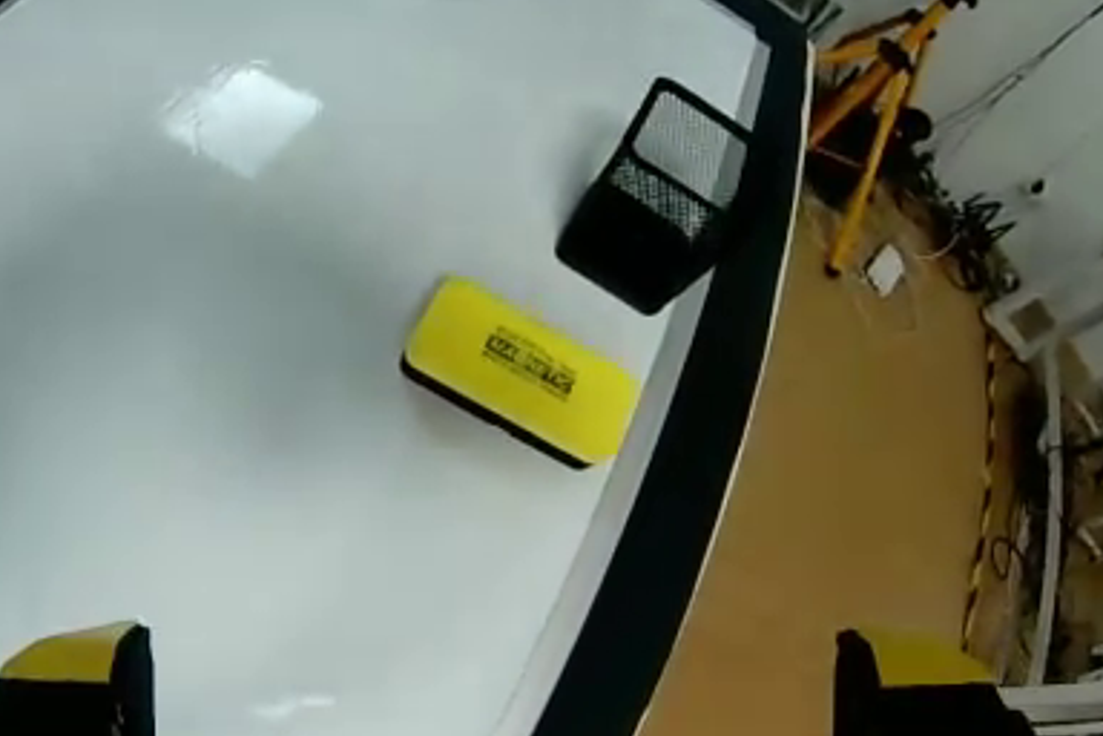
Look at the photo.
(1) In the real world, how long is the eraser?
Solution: ~4.4 inches
